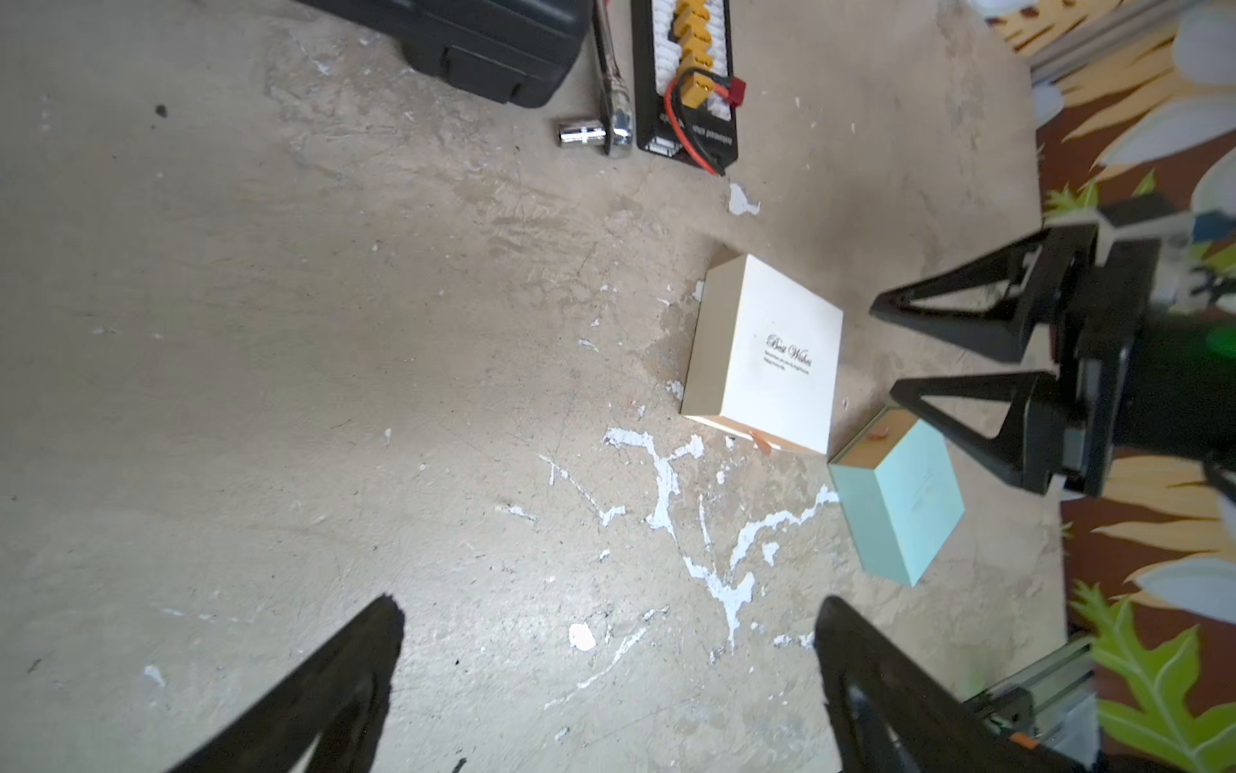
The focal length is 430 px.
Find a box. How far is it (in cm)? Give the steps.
Location: (761, 374)
Edges: (754, 429), (783, 275)
Size in pixels = sqrt((783 - 754)**2 + (429 - 275)**2) = 157 px
Actual size ~ 9.0 cm
Depth = focal length * actual size / size in pixels = 430 * 9.0 / 157 = 24.6 cm
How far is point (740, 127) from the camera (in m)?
0.307
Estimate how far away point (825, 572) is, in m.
0.320
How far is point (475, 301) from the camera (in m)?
0.210
